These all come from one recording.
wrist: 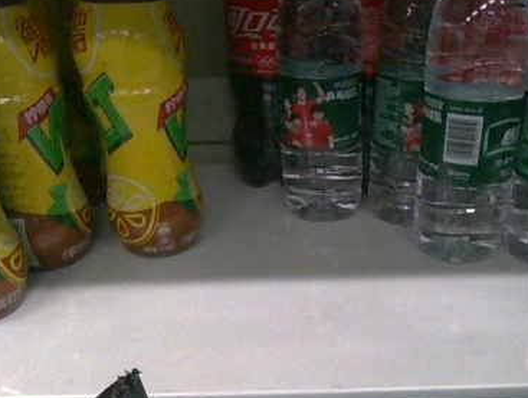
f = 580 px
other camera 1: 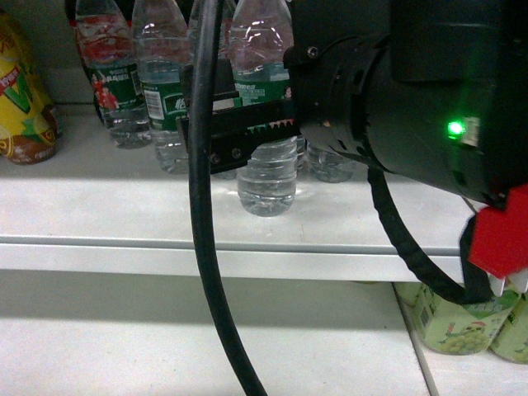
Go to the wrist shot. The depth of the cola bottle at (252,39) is 0.475 m.
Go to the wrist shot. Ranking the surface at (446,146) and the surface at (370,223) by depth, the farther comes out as the surface at (370,223).
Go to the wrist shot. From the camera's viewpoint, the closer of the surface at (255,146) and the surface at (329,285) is the surface at (329,285).
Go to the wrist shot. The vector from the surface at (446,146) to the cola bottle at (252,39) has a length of 0.187 m.
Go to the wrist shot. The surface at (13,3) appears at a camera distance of 0.364 m.
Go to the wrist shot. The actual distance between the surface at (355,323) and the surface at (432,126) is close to 0.136 m.
